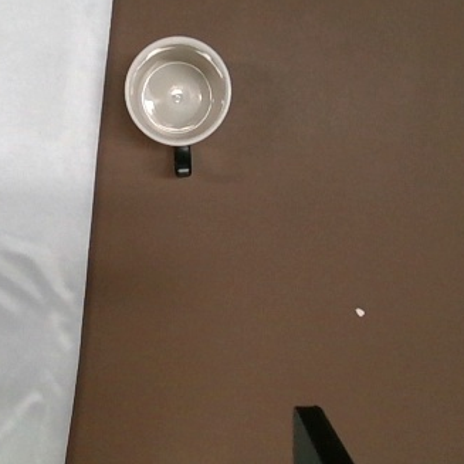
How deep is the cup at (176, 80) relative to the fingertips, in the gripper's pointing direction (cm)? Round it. approximately 42 cm
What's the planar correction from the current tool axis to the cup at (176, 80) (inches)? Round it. right: 1 in and up: 6 in
